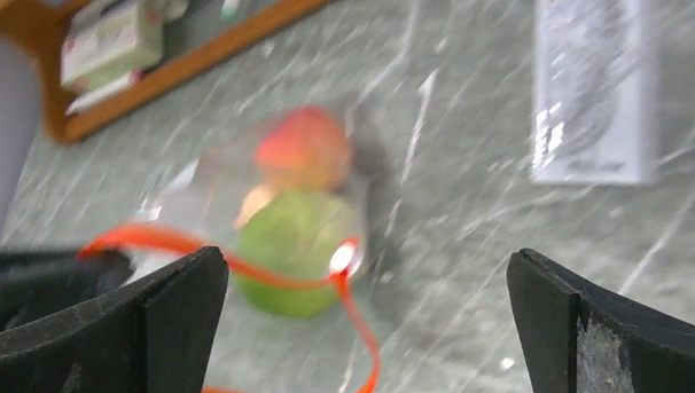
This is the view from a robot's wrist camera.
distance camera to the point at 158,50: 534mm
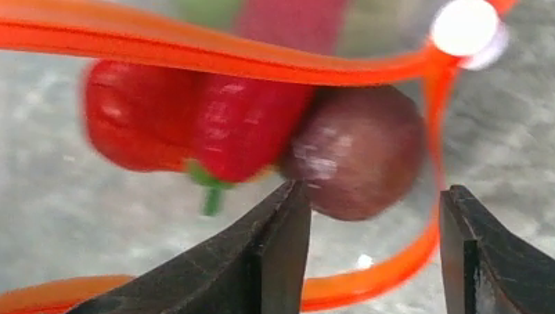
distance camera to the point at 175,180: 338mm
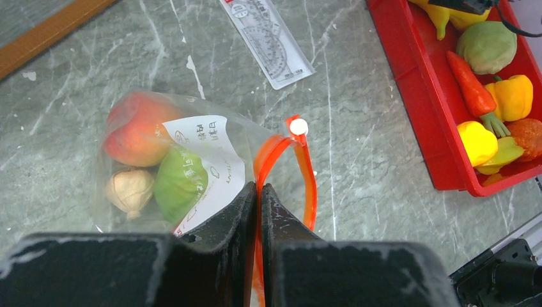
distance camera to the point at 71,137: 306mm
